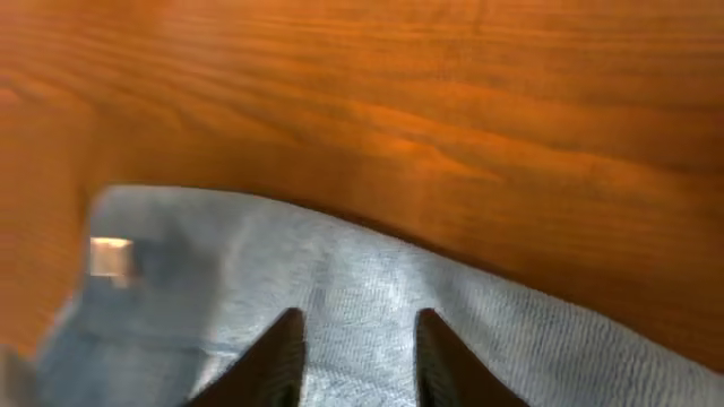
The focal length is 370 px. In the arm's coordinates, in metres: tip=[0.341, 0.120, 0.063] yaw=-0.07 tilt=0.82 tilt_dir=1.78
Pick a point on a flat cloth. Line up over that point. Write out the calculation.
Flat cloth: at (373, 294)
Going straight down, the gripper lands at: (406, 336)
Gap right in the image ≈ -0.014 m
Gap up in the image ≈ 0.019 m
Image right, in the arm's axes = (cos(yaw), sin(yaw)) = (cos(-0.07), sin(-0.07)) = (0.998, -0.070)
Image up, in the arm's axes = (-sin(yaw), cos(yaw)) = (0.070, 0.998)
Move = gap right · image right + gap up · image up = -0.014 · (0.998, -0.070) + 0.019 · (0.070, 0.998) = (-0.013, 0.020) m
New position = tip + move = (0.341, 0.120) + (-0.013, 0.020) = (0.328, 0.140) m
Length of the move = √((-0.013)² + 0.020²) = 0.024 m
Lined up before moving (within 0.02 m)? 0.024 ≥ 0.02, so no
